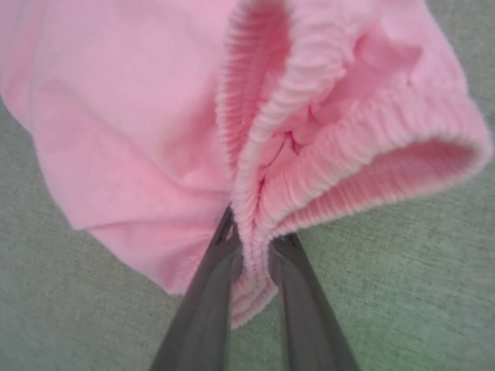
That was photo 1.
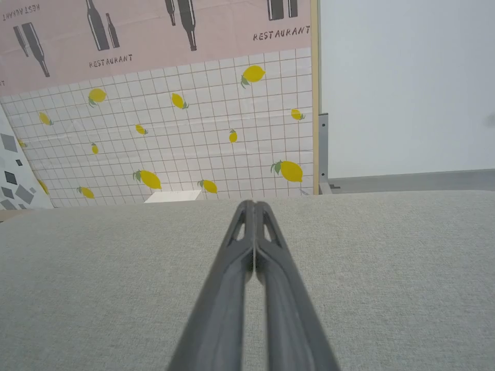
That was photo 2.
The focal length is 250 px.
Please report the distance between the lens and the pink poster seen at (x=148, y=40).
~0.814 m.
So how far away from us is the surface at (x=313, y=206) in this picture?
~0.415 m.
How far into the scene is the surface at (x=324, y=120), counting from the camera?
~0.892 m.
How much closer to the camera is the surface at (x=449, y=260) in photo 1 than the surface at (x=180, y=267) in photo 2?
0.231 m.
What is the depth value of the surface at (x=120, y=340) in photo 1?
~0.113 m.
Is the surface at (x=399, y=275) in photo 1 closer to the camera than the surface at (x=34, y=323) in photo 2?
Yes.
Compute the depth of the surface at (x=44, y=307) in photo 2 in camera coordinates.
~0.285 m.
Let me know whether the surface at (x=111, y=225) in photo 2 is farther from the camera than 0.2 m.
Yes.
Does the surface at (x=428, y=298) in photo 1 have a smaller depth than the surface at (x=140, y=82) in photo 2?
Yes.
